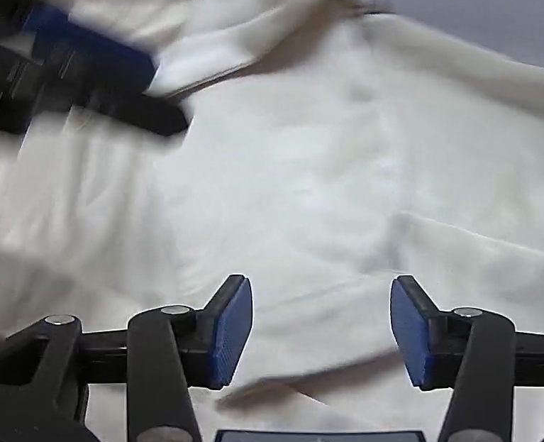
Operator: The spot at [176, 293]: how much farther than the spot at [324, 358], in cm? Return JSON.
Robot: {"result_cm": 3.6}
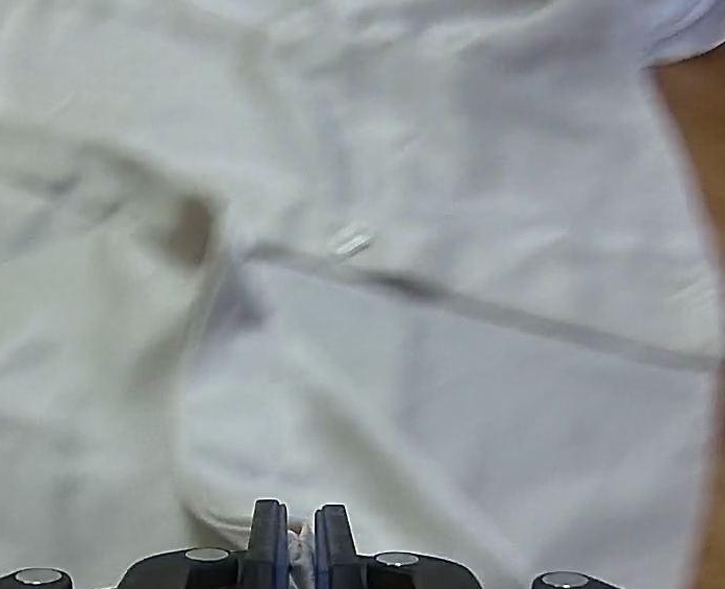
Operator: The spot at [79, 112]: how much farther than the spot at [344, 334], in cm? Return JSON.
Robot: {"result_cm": 5.8}
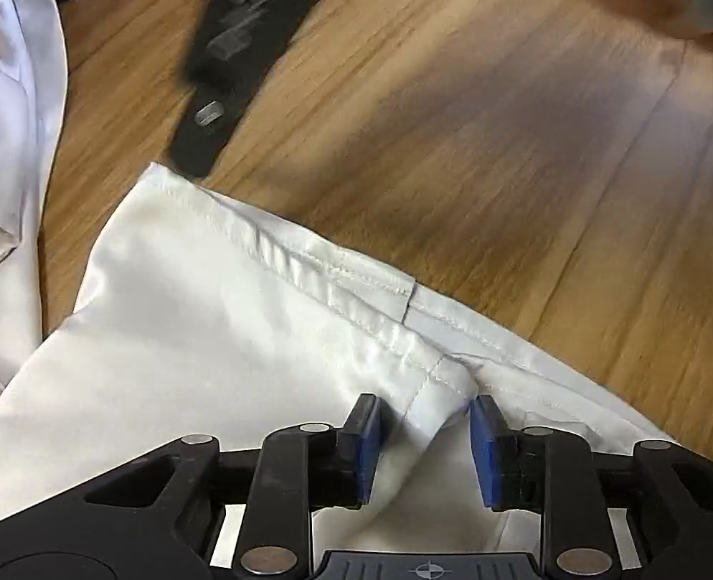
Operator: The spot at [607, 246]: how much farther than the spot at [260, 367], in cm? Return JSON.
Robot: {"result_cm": 3.1}
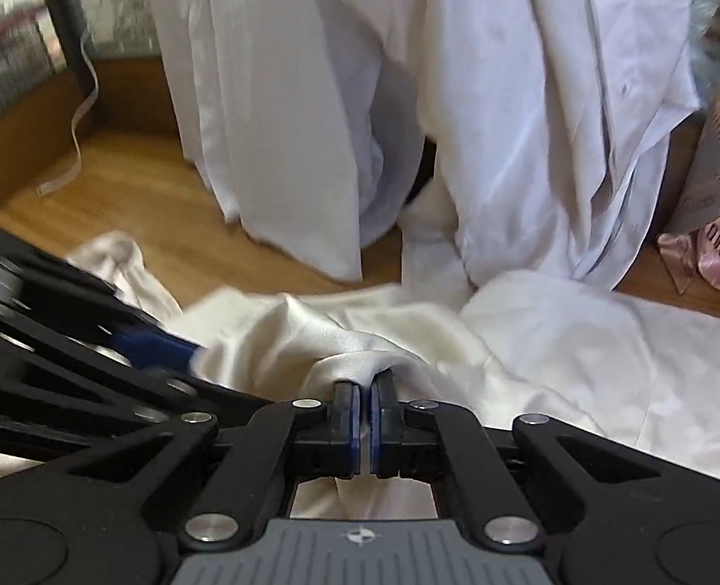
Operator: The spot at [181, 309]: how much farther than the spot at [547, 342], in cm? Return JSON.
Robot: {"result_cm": 8.4}
